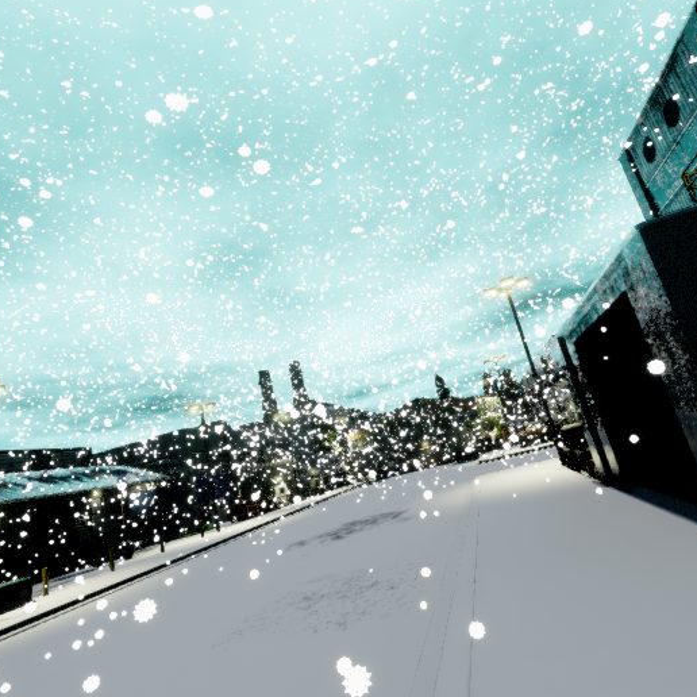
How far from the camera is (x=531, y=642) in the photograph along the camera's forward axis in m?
4.78

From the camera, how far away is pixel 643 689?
3.49 meters

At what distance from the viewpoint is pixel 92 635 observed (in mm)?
11779

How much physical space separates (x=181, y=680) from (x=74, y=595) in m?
15.0

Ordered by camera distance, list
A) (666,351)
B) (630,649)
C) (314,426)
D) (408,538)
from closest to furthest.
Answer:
1. (630,649)
2. (666,351)
3. (408,538)
4. (314,426)

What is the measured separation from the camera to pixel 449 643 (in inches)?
205

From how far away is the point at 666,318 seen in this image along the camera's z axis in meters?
6.48

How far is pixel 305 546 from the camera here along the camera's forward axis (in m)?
17.7

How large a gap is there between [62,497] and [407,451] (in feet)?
143

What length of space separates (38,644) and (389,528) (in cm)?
1114

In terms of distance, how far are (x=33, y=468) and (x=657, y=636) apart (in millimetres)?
49136

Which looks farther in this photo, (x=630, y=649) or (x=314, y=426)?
(x=314, y=426)

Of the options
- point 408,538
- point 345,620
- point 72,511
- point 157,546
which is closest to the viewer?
point 345,620

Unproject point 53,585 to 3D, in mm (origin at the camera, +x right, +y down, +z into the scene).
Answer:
(-17000, 13796, 25969)

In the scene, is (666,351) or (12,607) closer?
(666,351)

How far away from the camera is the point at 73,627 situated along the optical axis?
1345 centimetres

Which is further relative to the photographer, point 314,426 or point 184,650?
point 314,426

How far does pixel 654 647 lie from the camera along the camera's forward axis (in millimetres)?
4045

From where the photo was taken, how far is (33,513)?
36.7 m

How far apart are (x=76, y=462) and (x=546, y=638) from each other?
167 ft

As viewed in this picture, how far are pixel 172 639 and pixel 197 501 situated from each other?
37552 millimetres

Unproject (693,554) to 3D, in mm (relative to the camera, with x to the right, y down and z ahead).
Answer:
(5065, 3018, 6008)

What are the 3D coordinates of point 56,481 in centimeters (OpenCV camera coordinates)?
(-2326, 1072, 3594)
